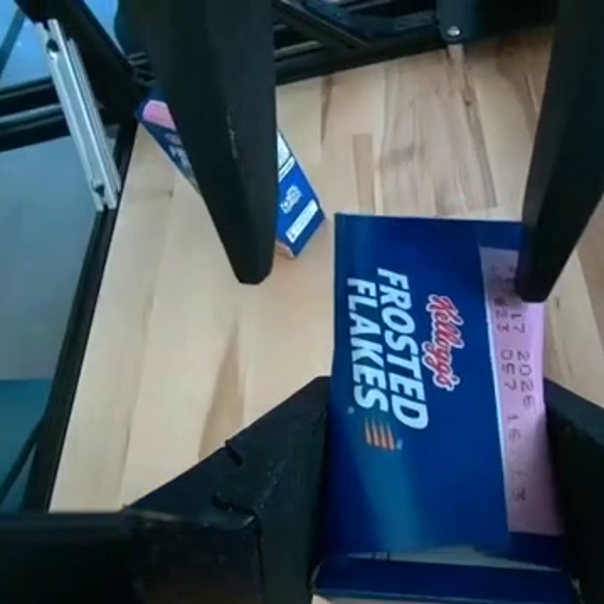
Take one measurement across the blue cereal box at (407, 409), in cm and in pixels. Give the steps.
True span ≈ 3.5 cm
Edges: (330, 408), (544, 412)
Apparent span = √((544 - 330)² + (412 - 408)²) = 214 px
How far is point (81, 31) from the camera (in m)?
0.45
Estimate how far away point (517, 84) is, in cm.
44.0
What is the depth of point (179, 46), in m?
0.08
